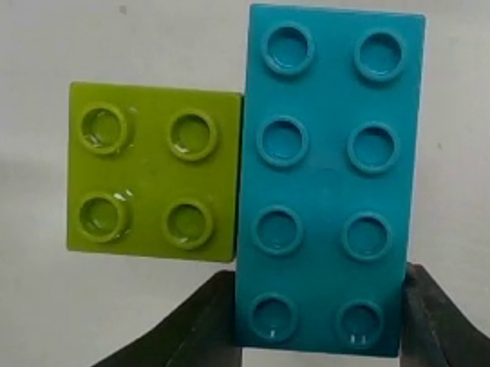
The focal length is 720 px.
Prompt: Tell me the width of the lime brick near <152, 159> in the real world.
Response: ~31 millimetres.

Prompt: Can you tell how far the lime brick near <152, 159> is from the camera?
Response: ~129 millimetres.

